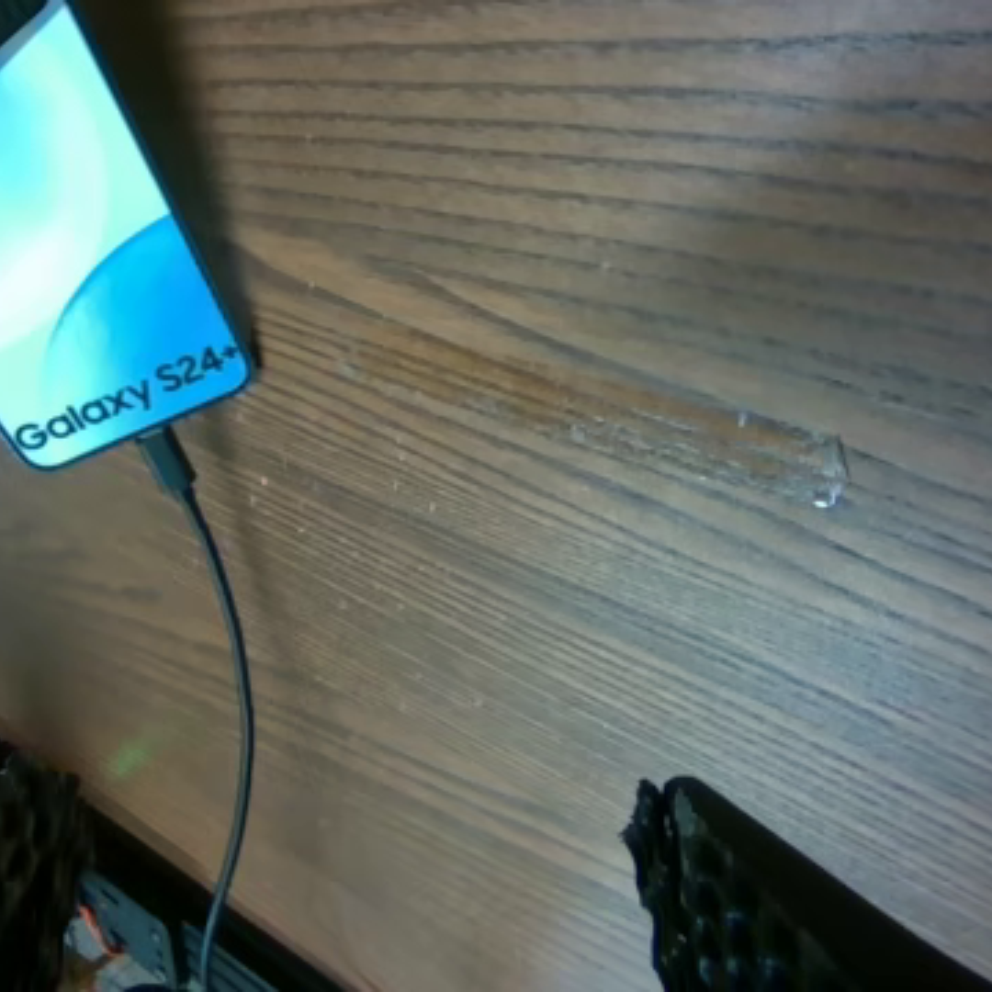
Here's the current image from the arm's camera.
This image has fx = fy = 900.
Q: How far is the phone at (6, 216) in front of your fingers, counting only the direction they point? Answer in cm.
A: Approx. 15.9 cm.
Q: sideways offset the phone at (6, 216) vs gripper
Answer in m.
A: Left 0.093 m.
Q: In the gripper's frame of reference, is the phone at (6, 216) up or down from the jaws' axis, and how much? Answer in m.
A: Up 0.041 m.
